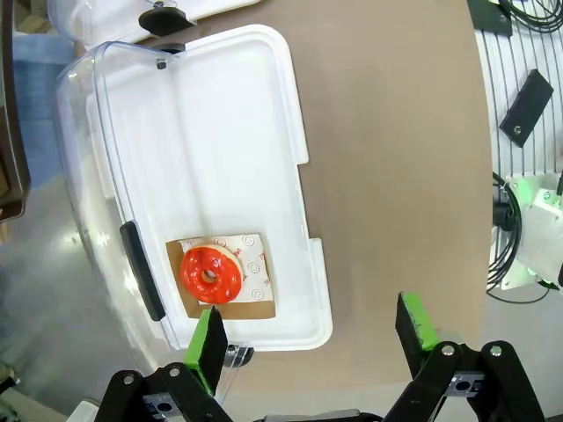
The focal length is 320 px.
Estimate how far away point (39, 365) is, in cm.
166.6
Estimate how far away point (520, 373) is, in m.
0.070
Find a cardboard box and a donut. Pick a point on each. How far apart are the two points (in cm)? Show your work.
Cardboard box: at (262, 309), depth ≈ 43.6 cm
Donut: at (206, 261), depth ≈ 40.8 cm
Gap in the image plane ≈ 10.2 cm
Depth gap = 43.6 − 40.8 = 2.8 cm
Total distance = √(gap in the image plane² + depth gap²) = √(10.2² + 2.8²) = 10.6 cm
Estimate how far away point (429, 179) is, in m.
0.398
